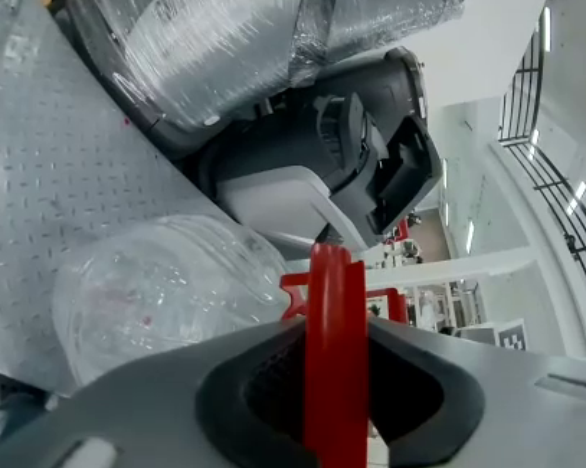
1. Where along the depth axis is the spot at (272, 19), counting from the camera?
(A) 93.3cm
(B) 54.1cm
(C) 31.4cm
(C)
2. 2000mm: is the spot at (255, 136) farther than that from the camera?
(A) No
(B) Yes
(A)
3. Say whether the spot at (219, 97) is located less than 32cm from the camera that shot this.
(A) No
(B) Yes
(A)
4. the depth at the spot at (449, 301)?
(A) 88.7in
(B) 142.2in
(A)
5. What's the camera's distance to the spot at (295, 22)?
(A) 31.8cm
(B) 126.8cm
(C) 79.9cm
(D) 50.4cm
(A)
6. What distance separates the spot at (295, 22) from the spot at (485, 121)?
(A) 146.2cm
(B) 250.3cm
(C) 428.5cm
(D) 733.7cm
(C)
